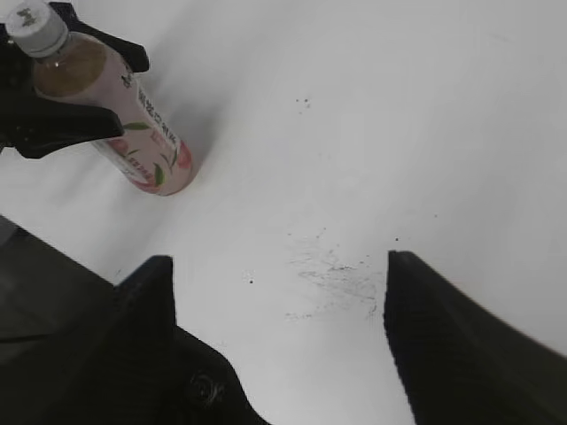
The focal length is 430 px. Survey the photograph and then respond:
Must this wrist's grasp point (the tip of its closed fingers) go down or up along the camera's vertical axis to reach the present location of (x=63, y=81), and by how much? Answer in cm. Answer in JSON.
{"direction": "up", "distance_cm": 10.0}

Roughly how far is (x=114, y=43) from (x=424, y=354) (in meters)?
0.319

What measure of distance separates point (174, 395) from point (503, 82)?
43.4 centimetres

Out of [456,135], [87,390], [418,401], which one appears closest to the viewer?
[87,390]

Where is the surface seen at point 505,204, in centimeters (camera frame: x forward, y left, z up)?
(40.0, -20.1, -0.7)

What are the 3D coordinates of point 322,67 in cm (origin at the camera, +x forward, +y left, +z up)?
(48.7, -4.1, 14.4)

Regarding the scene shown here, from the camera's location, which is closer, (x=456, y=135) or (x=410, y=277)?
(x=410, y=277)

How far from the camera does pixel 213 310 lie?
1.309ft

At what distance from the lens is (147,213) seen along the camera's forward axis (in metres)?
0.445

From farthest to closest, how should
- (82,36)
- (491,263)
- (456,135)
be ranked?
(456,135) → (491,263) → (82,36)

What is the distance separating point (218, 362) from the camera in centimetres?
38.1

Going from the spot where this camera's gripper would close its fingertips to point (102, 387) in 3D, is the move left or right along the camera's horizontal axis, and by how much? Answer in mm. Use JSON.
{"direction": "left", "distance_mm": 31}

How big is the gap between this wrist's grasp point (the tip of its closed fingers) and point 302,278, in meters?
0.283

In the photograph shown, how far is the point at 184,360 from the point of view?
38.4cm

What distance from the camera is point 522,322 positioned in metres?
0.361

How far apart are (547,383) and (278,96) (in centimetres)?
44.0

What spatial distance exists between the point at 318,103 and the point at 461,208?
0.181m

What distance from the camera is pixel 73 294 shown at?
50.31 inches

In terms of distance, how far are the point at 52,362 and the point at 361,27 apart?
498 mm

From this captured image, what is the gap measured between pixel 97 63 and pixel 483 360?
0.298 meters

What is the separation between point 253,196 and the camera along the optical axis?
17.20 inches

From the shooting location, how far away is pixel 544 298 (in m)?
0.365

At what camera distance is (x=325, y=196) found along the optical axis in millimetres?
427

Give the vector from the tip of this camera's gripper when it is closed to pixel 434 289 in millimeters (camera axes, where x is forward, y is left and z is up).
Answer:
(-25, -34, 5)

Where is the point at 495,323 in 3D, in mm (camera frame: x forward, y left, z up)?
(84, -40, -24)

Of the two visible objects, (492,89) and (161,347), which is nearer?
(161,347)

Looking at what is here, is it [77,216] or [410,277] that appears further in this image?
[77,216]
